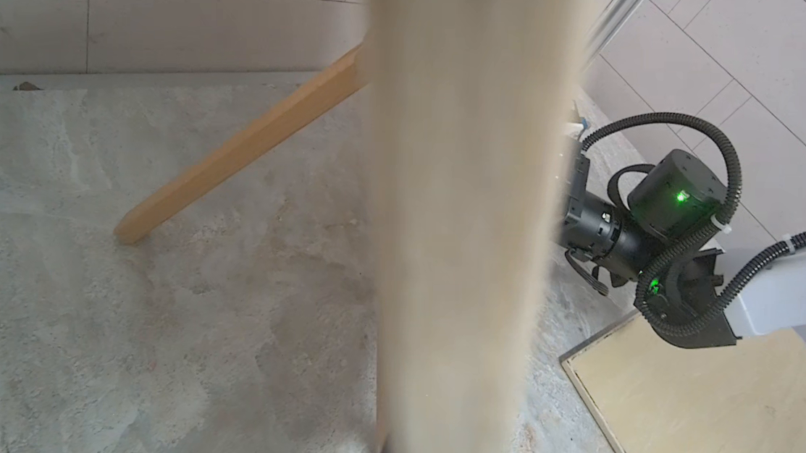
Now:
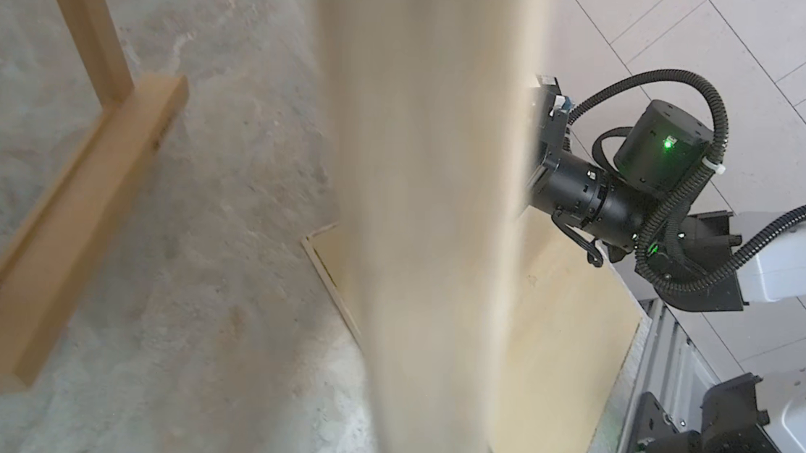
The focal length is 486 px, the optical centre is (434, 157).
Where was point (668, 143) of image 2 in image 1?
moved
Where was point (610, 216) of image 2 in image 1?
moved
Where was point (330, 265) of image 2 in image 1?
[588, 388]
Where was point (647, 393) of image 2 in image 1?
out of view
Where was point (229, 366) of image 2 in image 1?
out of view
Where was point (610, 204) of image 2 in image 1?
moved
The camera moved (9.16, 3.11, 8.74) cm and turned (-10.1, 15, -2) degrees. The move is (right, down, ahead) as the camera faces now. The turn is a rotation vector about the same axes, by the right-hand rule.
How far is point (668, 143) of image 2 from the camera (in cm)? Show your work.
In image 1: it moved, so can't triangulate
Depth by eye ≈ 39.2 cm
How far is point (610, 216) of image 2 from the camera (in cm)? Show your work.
In image 1: it moved, so can't triangulate
Depth by eye ≈ 41.7 cm
